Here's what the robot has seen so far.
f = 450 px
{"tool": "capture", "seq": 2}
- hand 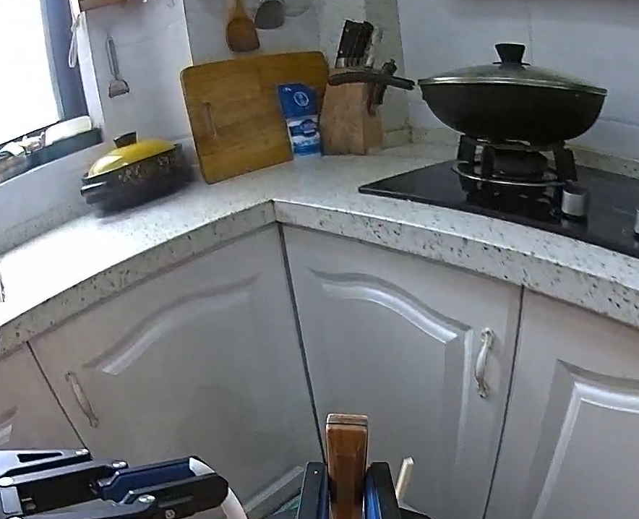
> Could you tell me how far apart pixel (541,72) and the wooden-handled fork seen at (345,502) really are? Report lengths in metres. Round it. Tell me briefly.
About 0.67 m.
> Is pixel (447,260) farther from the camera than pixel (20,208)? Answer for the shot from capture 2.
no
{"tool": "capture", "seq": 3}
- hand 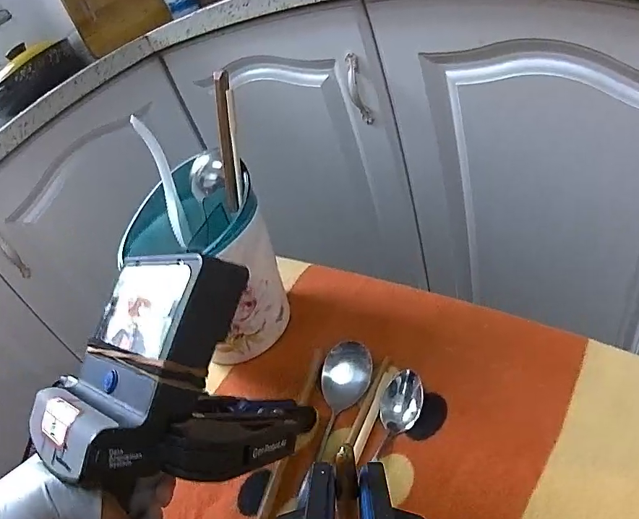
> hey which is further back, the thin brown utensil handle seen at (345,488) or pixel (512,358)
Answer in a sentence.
Pixel (512,358) is further.
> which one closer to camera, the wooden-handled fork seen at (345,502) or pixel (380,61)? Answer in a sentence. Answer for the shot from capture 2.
I'd say the wooden-handled fork seen at (345,502).
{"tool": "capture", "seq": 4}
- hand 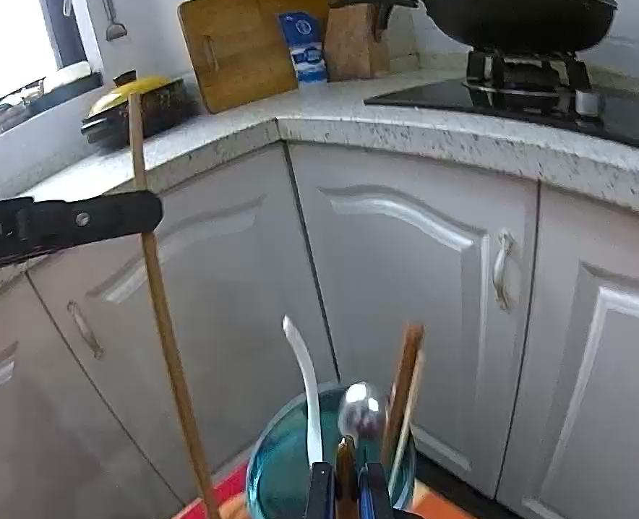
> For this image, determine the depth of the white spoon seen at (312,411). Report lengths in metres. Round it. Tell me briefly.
Around 0.30 m.
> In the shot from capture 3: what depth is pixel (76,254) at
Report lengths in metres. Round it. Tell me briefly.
About 0.72 m from the camera.
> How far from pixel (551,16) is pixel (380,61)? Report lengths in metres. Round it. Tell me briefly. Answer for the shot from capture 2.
Just about 0.44 m.
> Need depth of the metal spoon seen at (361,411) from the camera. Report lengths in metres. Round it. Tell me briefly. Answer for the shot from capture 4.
Somewhere near 0.30 m.
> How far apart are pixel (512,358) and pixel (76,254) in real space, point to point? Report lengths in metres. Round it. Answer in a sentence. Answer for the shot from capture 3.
I get 0.72 m.
